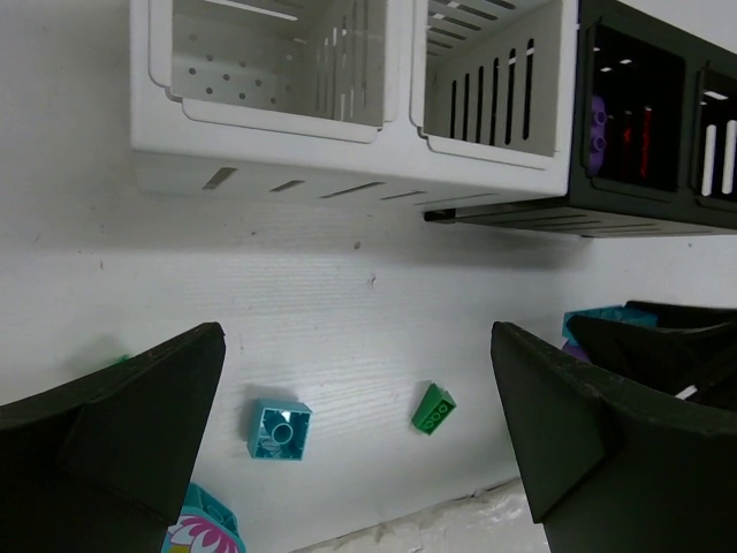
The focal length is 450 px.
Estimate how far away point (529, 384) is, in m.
0.12
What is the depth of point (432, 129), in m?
0.30
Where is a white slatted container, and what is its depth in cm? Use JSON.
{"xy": [282, 100], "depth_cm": 26.0}
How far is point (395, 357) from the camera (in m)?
0.33
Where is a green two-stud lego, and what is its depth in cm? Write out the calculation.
Pixel: (435, 406)
Edge pixels: (420, 431), (446, 391)
Apparent size = sqrt((446 - 420)^2 + (431 - 391)^2) = 48 px
Actual size ≈ 3.6 cm
Distance from the camera = focal length * actual size / apparent size = 450 * 3.6 / 48 = 33.8 cm
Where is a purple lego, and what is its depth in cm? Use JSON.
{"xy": [600, 118], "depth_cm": 28.2}
